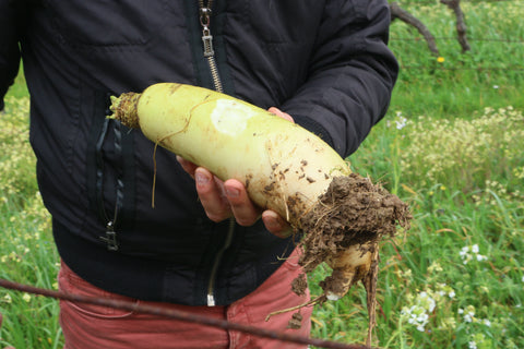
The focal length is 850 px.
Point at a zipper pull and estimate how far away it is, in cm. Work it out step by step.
Position in the image: (206, 32)
Edges: (203, 8), (209, 56)
Apparent size = sqrt((209 - 203)^2 + (56 - 8)^2) = 48 px
Real size ≈ 6.3 cm
Distance = focal length * real size / apparent size = 850 * 6.3 / 48 = 111.6 cm
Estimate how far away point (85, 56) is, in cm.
110.7
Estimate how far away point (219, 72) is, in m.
1.14
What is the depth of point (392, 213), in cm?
98.9
